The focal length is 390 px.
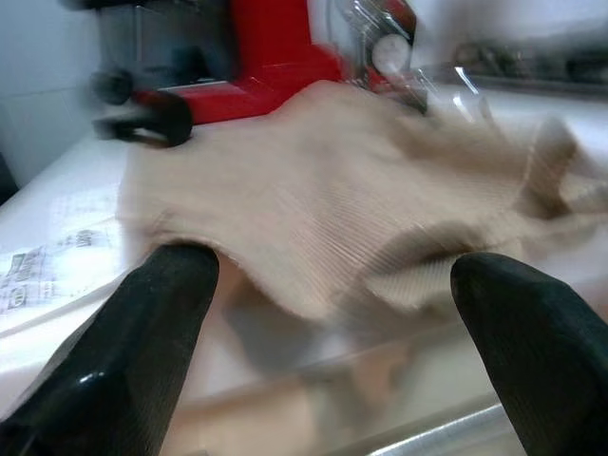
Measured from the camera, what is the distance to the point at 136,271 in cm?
7.9

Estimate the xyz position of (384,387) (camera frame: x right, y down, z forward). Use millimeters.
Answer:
(38, 80, 192)

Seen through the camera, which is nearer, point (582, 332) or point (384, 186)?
point (582, 332)

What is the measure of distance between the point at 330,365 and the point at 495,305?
100mm

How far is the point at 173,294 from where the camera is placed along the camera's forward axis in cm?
7.2

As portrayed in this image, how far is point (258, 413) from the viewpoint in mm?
172

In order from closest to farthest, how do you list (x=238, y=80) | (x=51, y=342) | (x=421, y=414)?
(x=51, y=342), (x=421, y=414), (x=238, y=80)

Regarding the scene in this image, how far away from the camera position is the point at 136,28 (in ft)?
1.418

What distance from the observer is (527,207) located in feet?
0.432

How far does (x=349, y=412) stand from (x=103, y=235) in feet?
0.486

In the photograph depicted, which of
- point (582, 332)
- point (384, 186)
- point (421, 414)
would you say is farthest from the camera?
point (421, 414)

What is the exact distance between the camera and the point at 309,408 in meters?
0.182

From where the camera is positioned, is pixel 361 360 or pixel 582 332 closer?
pixel 582 332

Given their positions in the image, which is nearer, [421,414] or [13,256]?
[13,256]

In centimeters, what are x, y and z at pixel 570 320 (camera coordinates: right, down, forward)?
(4.4, 1.6, 6.4)

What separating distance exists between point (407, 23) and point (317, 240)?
1.880 ft

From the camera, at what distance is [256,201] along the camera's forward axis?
0.163 metres

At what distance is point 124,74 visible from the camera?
482mm

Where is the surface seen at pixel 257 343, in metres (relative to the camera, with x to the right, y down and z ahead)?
(-0.018, 0.041, 0.135)

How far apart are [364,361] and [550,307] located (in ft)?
0.397

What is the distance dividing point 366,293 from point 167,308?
0.192ft

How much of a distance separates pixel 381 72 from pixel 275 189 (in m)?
0.502

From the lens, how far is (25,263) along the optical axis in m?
0.165
